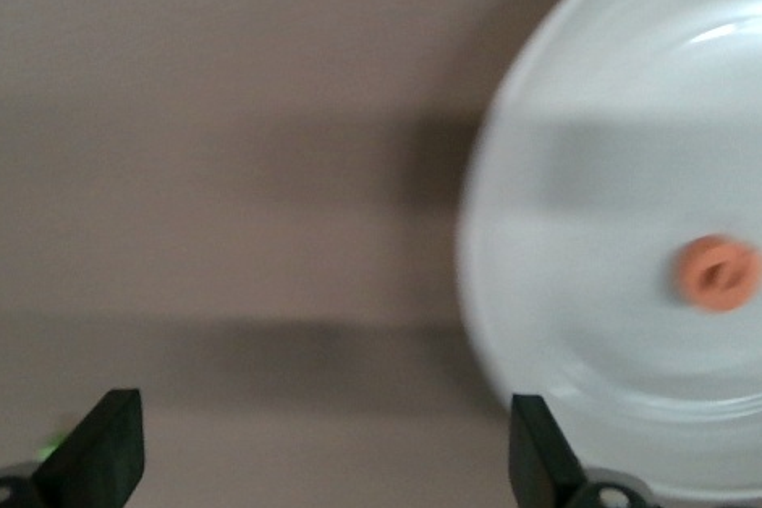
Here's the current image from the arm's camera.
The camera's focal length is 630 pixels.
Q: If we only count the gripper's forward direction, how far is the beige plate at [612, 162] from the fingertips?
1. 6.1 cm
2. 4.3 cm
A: 2
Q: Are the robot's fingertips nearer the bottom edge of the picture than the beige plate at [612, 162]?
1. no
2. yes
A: 2
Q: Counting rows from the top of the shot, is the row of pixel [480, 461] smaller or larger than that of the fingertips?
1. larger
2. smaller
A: 1
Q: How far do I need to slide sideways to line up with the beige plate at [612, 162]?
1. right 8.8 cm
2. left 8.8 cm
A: 1
